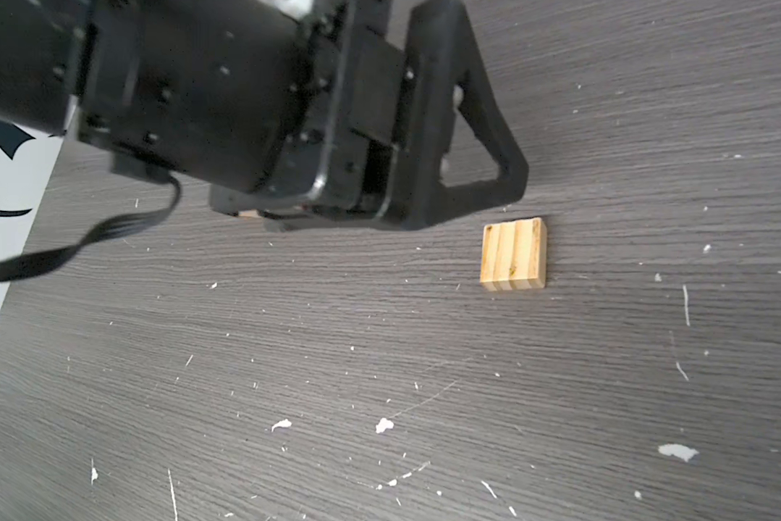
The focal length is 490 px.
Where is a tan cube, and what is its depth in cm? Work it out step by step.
Location: (513, 240)
Edges: (513, 221), (513, 289)
Size in the image = 289 - 221 = 68 px
Real size ≈ 3.1 cm
Distance = focal length × real size / size in the image = 490 × 3.1 / 68 = 22.3 cm
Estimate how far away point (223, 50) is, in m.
0.133
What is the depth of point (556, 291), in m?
0.233
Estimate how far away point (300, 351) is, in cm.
31.9
